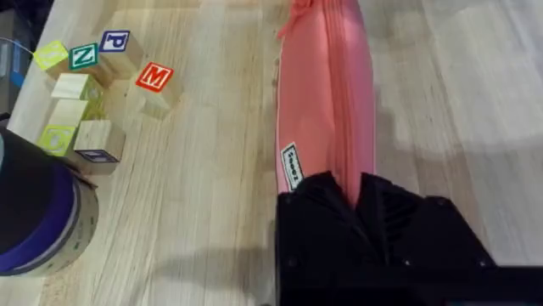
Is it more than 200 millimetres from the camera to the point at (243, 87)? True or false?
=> true
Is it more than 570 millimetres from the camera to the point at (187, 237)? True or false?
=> false
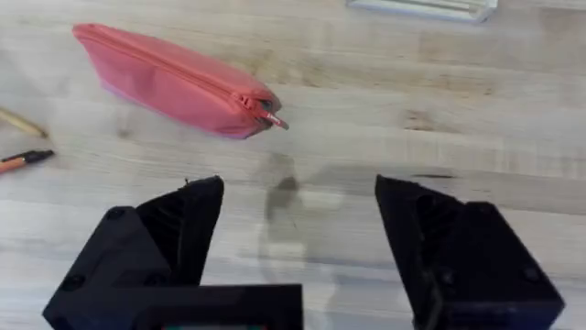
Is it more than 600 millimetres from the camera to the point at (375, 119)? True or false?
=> false
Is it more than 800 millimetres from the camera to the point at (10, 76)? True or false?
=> false
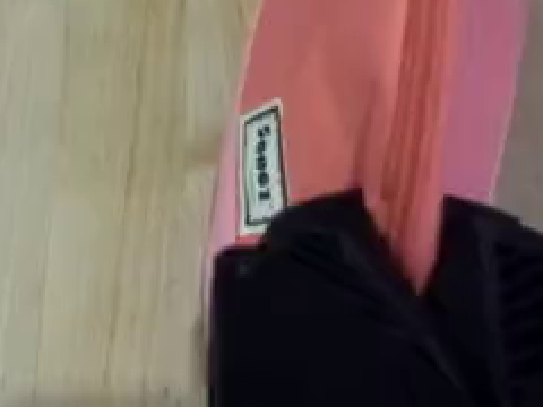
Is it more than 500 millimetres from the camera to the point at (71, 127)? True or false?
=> false
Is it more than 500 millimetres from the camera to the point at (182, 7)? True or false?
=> false
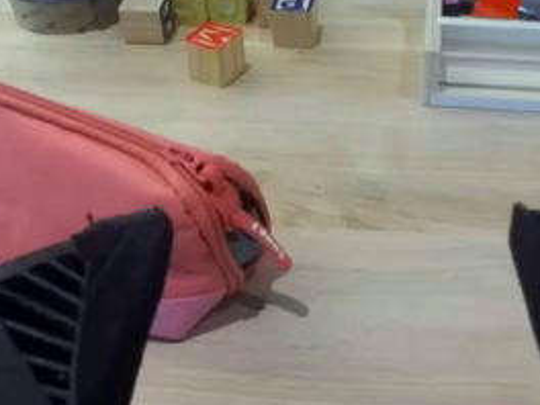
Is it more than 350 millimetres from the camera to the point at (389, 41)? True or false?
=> true
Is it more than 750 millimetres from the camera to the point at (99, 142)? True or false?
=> false
